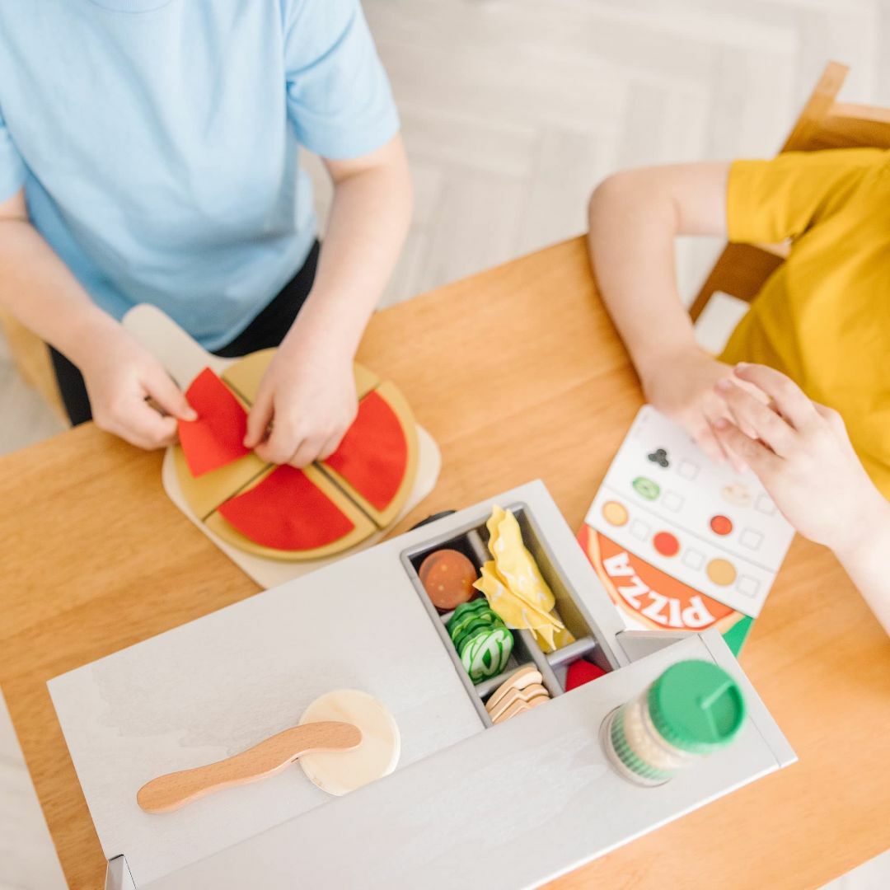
> The toy pizza set at (284, 495) — real length?
About 269mm.
> How broad is the red felt pizza slice at (290, 516)?
About 71mm.
> Estimate the toy pizza set at (284, 495)'s real width, not how big it looks in the image.
About 184mm.
> Between the toy pizza set at (284, 495) and the red felt pizza slice at (290, 516), what's the distance?
About 21mm.
> Give me a length estimate for the green shaker bottle at (674, 723).
About 77mm.
> Give me the longest visible dimension of the red felt pizza slice at (290, 516).
About 123mm.
